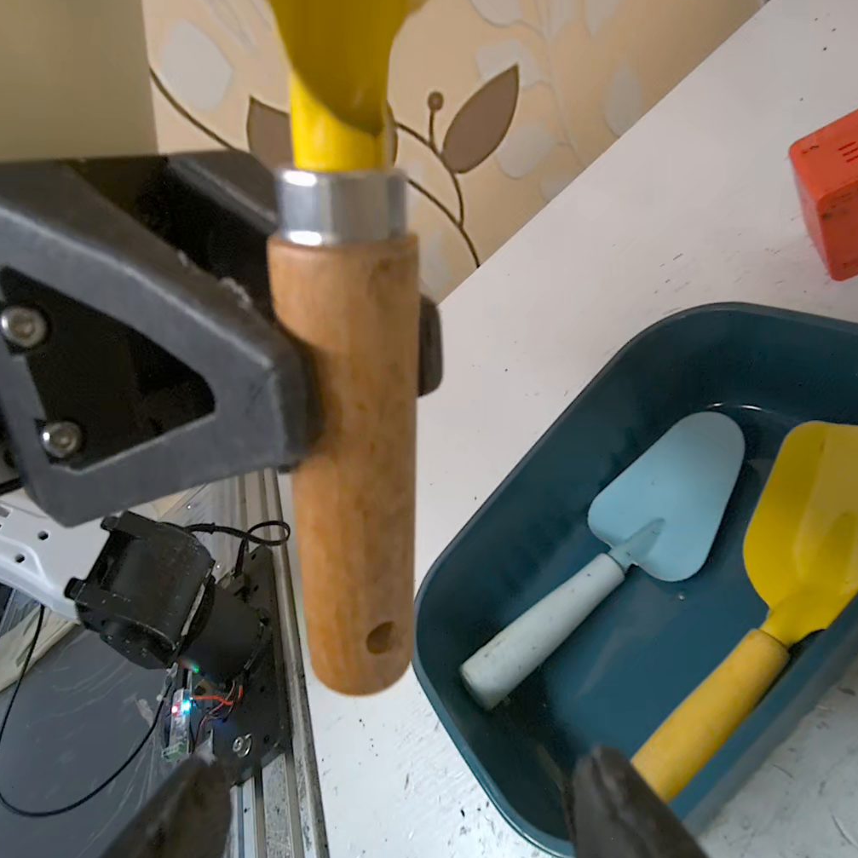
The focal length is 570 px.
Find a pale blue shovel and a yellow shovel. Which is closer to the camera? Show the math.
Pale blue shovel: pixel (659, 508), depth ~ 30.7 cm
Yellow shovel: pixel (853, 483), depth ~ 23.5 cm
Depths: 23.5 < 30.7
Closer to the camera: yellow shovel
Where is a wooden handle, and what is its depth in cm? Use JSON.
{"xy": [342, 291], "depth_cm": 7.9}
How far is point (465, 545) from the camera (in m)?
0.320
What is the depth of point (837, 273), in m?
0.326
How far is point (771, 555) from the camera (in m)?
0.255
